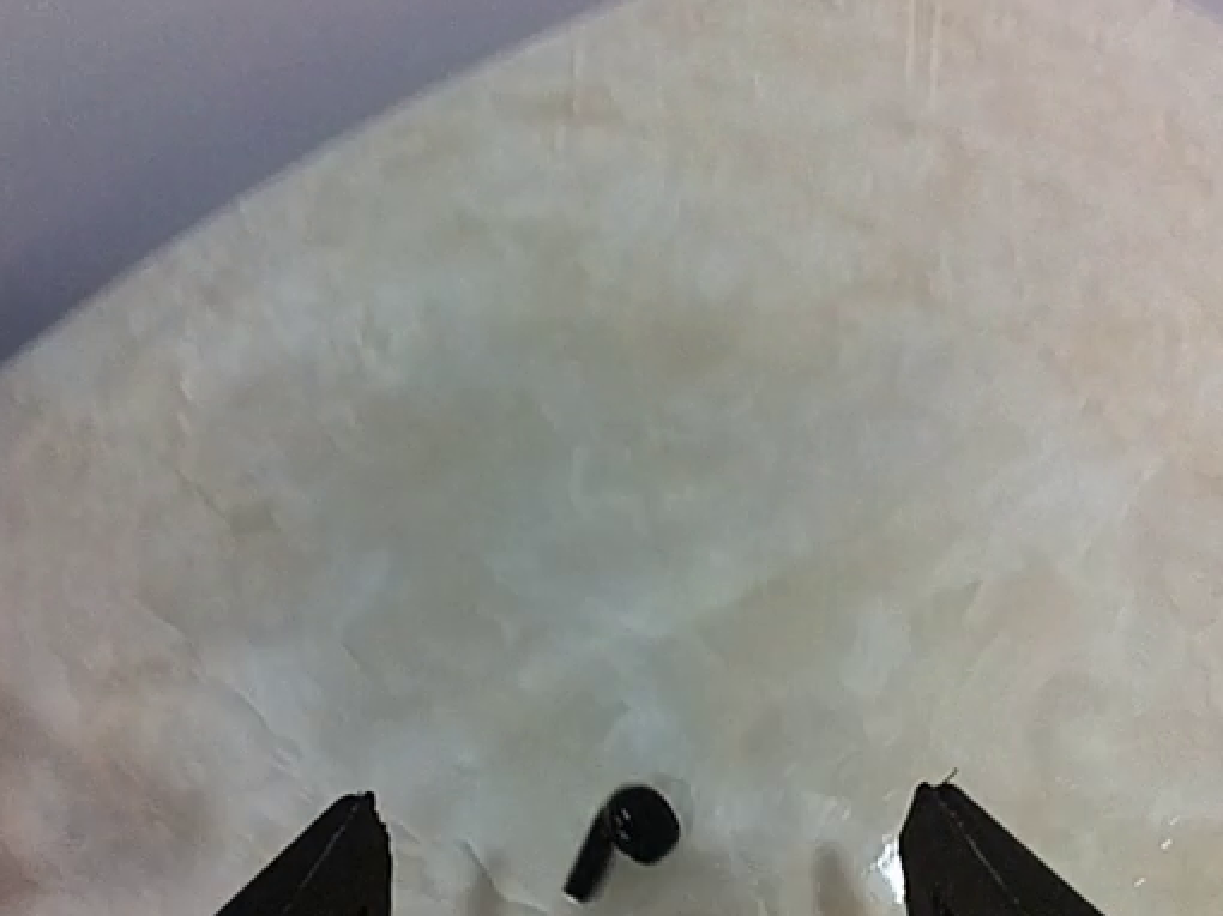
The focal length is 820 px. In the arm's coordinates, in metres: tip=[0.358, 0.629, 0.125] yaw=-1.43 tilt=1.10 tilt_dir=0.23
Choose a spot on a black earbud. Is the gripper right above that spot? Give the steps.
Black earbud: at (636, 823)
Where the gripper would land: (720, 891)
Offset right in the picture ≈ -0.016 m
Offset up in the picture ≈ 0.015 m
Picture right, in the arm's axes = (cos(yaw), sin(yaw)) = (cos(-1.43), sin(-1.43)) = (0.140, -0.990)
Picture up, in the arm's axes = (-sin(yaw), cos(yaw)) = (0.990, 0.140)
Move = offset right * picture right + offset up * picture up = -0.016 * (0.140, -0.990) + 0.015 * (0.990, 0.140) = (0.013, 0.018) m
New position = tip + move = (0.358, 0.629) + (0.013, 0.018) = (0.371, 0.647) m
Length of the move = sqrt(0.013^2 + 0.018^2) = 0.022 m
Lined up (within 0.02 m)? 0.022 >= 0.02, so no
